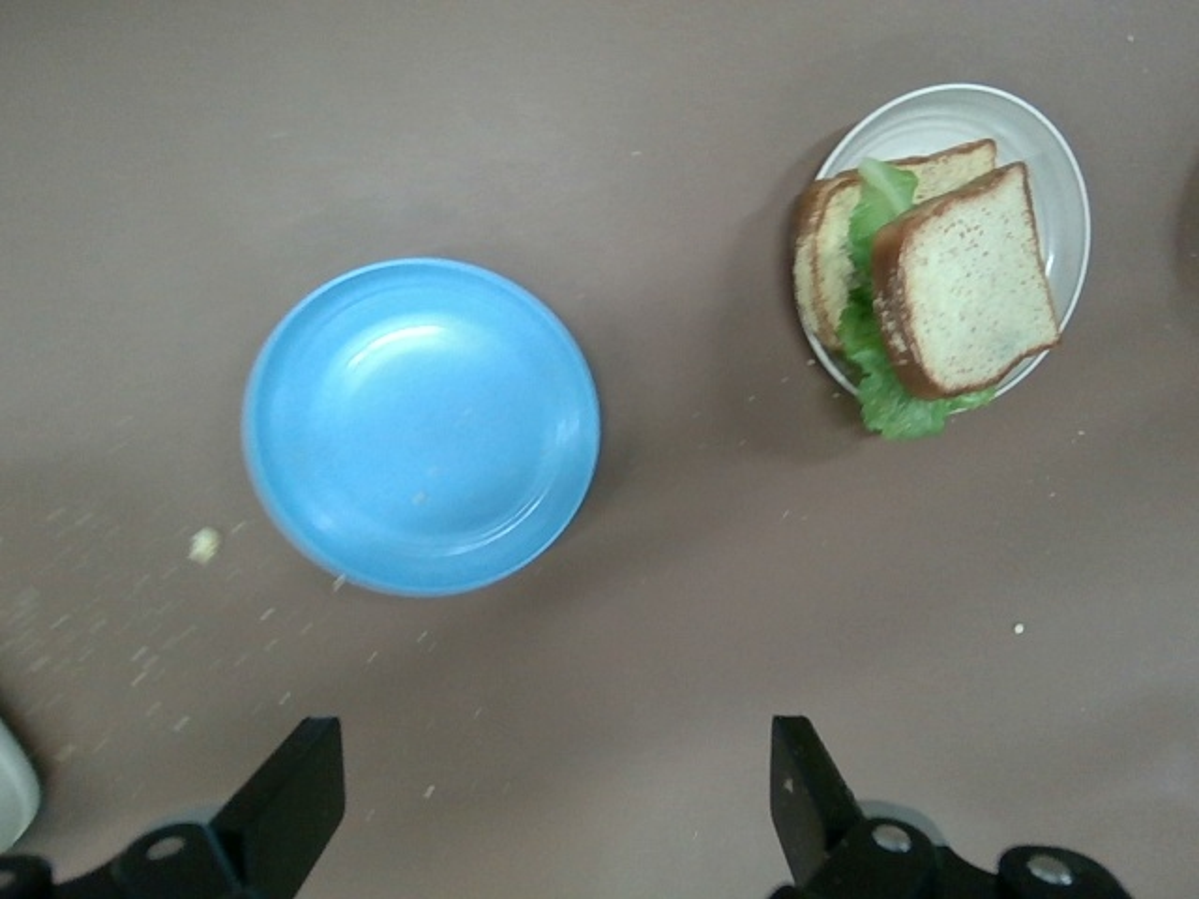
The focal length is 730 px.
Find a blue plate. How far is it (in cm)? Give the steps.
Position in the image: (422, 427)
Endpoints: (242, 427), (600, 427)
Span in the image = 600 − 242 = 358 px
True span ≈ 20.3 cm
Depth = focal length × true span / span in the image = 730 × 20.3 / 358 = 41.4 cm
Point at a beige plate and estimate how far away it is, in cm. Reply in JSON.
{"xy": [1061, 169], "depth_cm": 44.9}
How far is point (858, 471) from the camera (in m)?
0.498
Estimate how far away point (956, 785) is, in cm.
57.9
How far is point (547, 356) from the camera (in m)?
0.429
